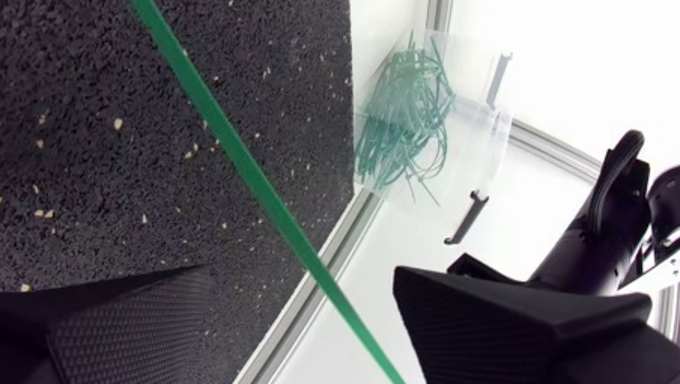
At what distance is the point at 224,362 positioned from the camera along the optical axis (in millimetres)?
321

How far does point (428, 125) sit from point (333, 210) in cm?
16.5

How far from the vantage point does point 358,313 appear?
54.1 cm

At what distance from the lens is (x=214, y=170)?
0.188 metres

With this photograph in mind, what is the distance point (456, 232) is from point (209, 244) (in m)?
0.292

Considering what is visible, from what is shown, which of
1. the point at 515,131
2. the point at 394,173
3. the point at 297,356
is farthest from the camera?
the point at 515,131

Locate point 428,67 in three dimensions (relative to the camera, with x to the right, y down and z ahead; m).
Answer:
(0.117, -0.161, 0.417)

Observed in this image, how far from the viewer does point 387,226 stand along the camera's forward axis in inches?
24.43

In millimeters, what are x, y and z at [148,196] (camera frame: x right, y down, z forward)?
(-91, 3, 146)

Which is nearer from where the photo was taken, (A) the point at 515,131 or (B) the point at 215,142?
(B) the point at 215,142

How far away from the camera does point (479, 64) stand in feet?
1.341

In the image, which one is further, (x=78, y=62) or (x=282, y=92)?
(x=282, y=92)

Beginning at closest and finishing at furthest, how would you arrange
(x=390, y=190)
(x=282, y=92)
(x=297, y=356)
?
(x=282, y=92), (x=390, y=190), (x=297, y=356)

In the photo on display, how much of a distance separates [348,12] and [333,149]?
143 millimetres

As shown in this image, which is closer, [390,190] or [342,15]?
[342,15]

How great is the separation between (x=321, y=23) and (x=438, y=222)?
31.0cm

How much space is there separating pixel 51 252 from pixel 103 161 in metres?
0.045

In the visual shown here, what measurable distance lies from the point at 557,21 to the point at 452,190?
16.16 inches

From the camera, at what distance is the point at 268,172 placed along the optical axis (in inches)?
9.82

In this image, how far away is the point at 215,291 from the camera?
0.245 m

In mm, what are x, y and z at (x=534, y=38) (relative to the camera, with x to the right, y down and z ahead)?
(374, -282, 522)

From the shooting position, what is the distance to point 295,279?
419 mm

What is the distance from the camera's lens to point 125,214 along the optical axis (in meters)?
0.136
